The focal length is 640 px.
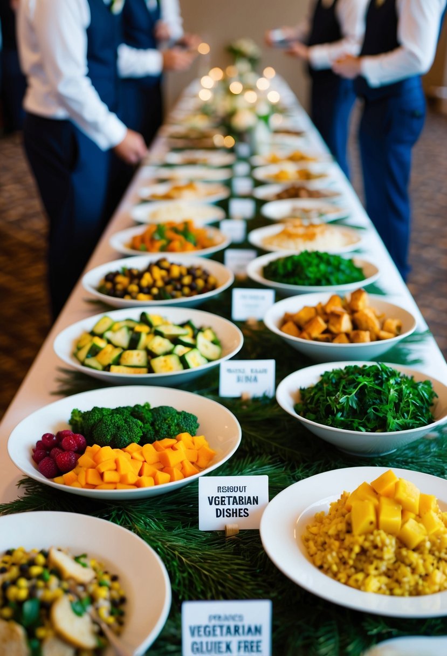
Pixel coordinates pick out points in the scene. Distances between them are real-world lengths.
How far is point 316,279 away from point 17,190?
449 centimetres

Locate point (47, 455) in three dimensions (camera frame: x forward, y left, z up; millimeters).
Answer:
(927, 254, -184)

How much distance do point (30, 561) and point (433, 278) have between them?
10.7ft

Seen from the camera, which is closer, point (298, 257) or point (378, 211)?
point (298, 257)

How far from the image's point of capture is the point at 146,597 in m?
0.69

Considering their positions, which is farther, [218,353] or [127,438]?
[218,353]

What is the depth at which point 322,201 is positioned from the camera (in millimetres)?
2348

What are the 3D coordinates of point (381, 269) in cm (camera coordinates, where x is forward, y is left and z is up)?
(174, -43, 16)

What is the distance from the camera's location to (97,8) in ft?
7.13

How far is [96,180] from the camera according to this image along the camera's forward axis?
2436 mm

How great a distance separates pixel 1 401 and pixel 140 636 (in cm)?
187

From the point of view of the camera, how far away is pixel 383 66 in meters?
2.64

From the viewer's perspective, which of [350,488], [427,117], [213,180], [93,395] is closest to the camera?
[350,488]

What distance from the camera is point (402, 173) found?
9.75 ft

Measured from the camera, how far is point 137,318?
1403 millimetres

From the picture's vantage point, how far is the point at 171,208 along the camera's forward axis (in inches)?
85.4

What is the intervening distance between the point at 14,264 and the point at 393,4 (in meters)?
2.43

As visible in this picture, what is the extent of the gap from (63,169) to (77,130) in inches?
6.0

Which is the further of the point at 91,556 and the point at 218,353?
the point at 218,353

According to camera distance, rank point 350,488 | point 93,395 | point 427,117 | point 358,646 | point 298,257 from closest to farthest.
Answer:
point 358,646, point 350,488, point 93,395, point 298,257, point 427,117

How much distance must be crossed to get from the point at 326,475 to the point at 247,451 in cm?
18

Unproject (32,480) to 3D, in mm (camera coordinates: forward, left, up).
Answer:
(935, 278, -222)

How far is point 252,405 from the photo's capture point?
1157mm
